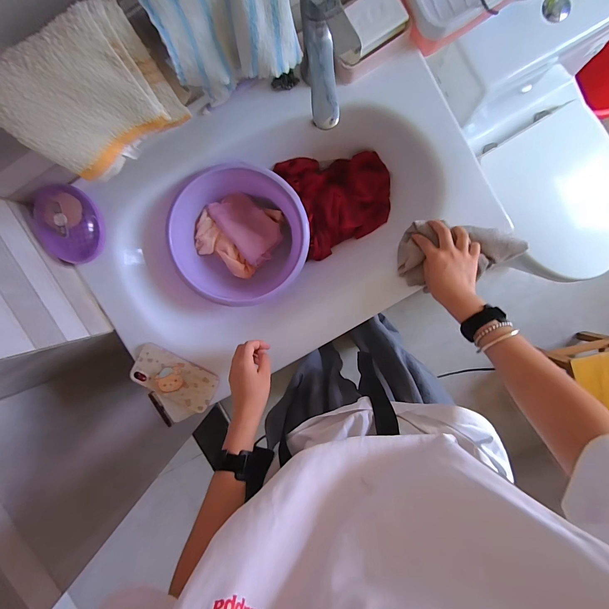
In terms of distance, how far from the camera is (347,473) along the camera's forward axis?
1.021ft

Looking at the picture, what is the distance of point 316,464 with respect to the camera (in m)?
0.306

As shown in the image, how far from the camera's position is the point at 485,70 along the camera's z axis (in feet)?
2.473

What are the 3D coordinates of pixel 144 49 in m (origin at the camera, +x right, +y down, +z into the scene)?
(-0.161, -0.256, 0.313)

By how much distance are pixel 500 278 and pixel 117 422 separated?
1.455m

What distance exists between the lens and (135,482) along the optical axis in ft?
2.722

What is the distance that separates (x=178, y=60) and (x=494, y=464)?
60.9cm

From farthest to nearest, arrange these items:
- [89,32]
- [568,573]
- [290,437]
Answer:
[290,437]
[89,32]
[568,573]

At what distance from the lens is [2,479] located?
572 millimetres

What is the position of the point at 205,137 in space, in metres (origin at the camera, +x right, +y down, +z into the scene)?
(-0.181, -0.305, 0.569)

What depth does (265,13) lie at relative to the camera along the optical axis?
317 millimetres

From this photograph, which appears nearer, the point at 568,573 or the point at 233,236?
the point at 568,573

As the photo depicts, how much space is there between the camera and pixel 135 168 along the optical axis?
542mm

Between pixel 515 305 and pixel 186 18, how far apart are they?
4.705 feet

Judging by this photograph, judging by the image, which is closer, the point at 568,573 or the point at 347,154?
the point at 568,573

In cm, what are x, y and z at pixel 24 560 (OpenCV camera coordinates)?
(-48.2, 44.1, 53.7)

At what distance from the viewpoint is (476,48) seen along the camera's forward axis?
737 millimetres

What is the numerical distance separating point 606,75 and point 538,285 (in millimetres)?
730

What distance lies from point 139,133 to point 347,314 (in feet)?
1.339

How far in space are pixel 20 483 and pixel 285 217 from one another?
0.726m

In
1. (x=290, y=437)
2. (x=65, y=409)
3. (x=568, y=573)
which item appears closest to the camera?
(x=568, y=573)

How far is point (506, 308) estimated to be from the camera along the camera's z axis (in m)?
1.311

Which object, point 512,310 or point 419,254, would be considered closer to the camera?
point 419,254
